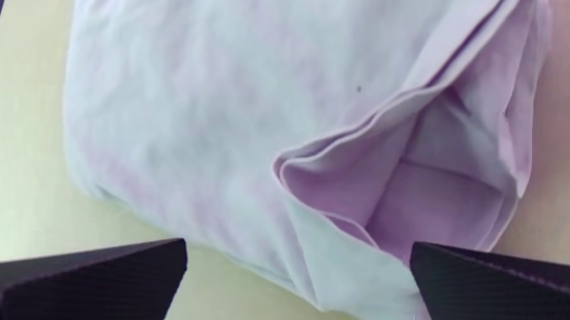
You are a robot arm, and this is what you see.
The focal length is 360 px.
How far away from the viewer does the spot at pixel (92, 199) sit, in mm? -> 287
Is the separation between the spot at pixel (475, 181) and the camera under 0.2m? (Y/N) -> Y.
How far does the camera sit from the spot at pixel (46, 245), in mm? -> 338
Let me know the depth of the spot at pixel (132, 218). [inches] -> 10.3
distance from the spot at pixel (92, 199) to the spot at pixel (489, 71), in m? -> 0.308
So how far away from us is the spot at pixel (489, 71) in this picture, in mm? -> 109
